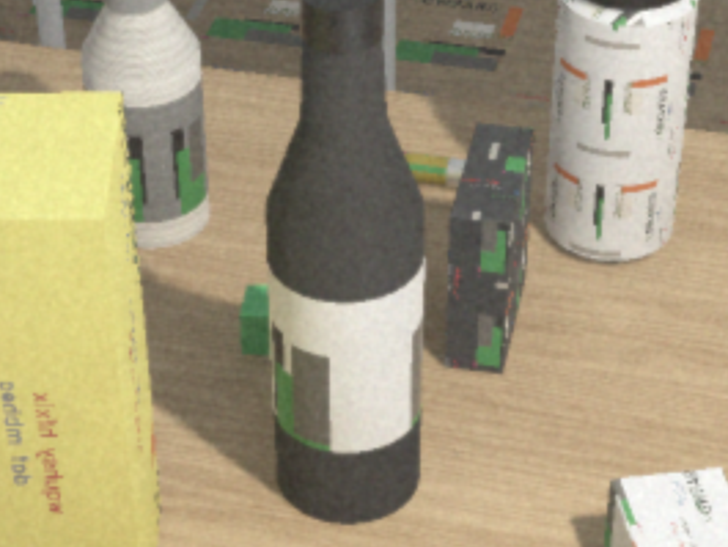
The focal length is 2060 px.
What depth would a depth sensor at the camera report for the bottle at 155,97 in m?
About 0.933 metres.
Checking: how far is the jar at 619,89 from my camera right now in m?
About 0.908 metres.
Which is further into the scene, the box at 37,361 or the surface at 135,171?
The surface at 135,171.
depth of the surface at 377,300
Use m.
About 0.769 metres.
Who's closer to the camera, the surface at 4,251 or the surface at 506,432?
The surface at 4,251.
Can you tell how far the surface at 718,375 is from the camera in m?
About 0.910 metres.
How far into the scene is the surface at 48,39, counting from the camera in m?
About 2.296 metres.
